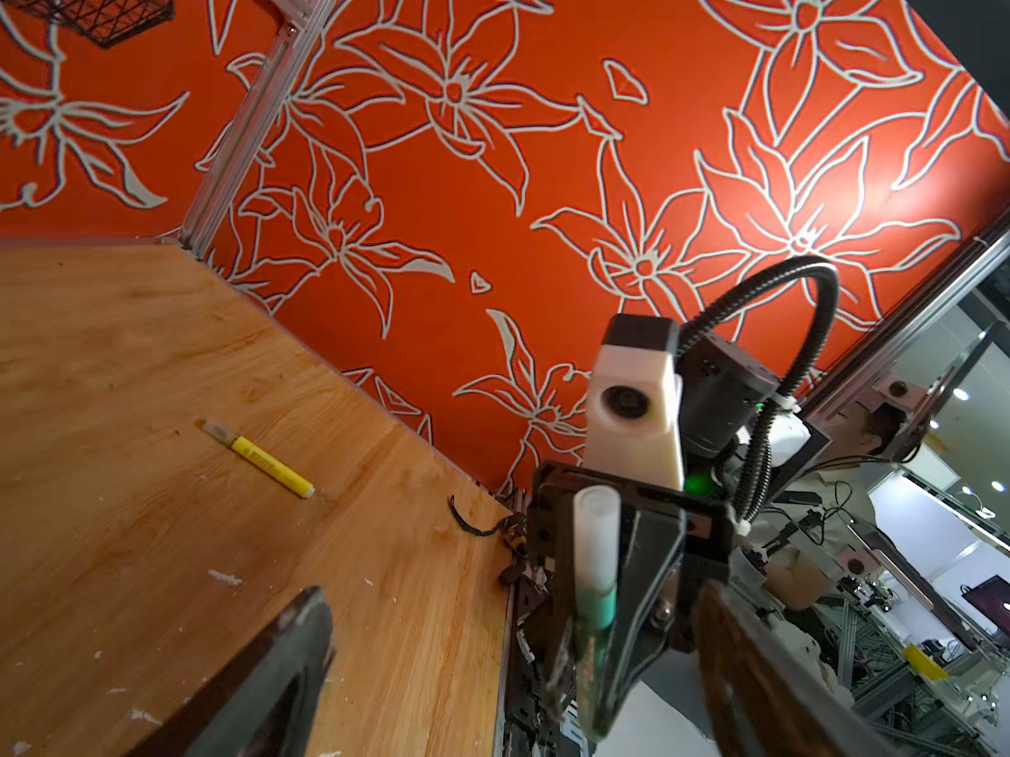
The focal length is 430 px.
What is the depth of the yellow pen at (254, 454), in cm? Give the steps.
Real size ≈ 13.6 cm
Opposite edges: (206, 421), (312, 494)
Size in pixels = √((312 - 206)² + (494 - 421)²) = 129 px
Distance = focal length · real size / size in pixels = 430 · 13.6 / 129 = 45.3 cm
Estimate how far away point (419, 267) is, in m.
0.747
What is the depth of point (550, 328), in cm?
75.8
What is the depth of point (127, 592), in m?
0.316
